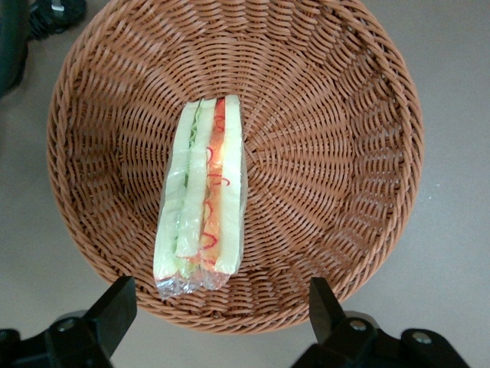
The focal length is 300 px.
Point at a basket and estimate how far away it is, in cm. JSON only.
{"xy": [344, 153], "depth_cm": 26.4}
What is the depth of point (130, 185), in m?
0.28
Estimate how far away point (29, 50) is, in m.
0.27
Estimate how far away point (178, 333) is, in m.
0.32
